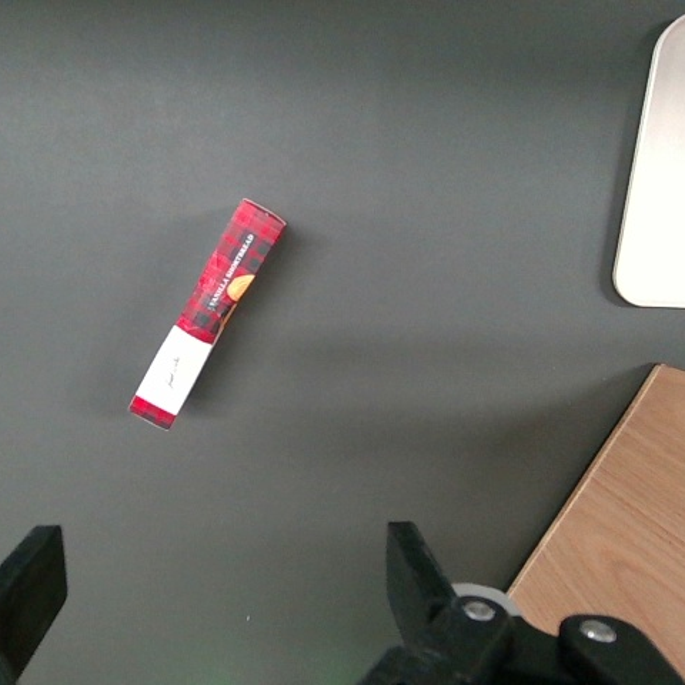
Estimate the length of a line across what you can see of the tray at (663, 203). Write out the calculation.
Physical size ≈ 25.1 cm
Edge pixels: (663, 33), (663, 307)
Size in the image = 307 - 33 = 274 px
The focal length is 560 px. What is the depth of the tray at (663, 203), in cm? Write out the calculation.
Depth = focal length * physical size / size in the image = 560 * 25.1 / 274 = 51.3 cm
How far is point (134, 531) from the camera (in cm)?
61.2
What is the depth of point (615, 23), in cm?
49.1
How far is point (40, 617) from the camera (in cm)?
12.5
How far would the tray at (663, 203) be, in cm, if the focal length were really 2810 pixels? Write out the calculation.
Depth = focal length * physical size / size in the image = 2810 * 25.1 / 274 = 257.4 cm
